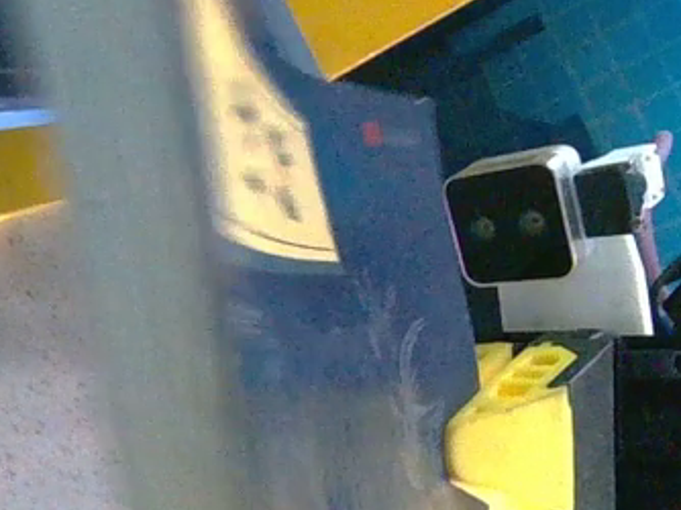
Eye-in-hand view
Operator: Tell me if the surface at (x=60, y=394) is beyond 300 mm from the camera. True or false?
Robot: true
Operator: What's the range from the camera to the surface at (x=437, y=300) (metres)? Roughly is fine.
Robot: 0.22
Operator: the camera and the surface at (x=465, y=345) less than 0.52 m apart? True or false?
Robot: true
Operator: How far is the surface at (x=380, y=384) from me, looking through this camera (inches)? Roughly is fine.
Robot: 7
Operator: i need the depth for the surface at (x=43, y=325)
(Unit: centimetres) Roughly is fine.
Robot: 42
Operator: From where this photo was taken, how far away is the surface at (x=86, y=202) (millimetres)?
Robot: 64
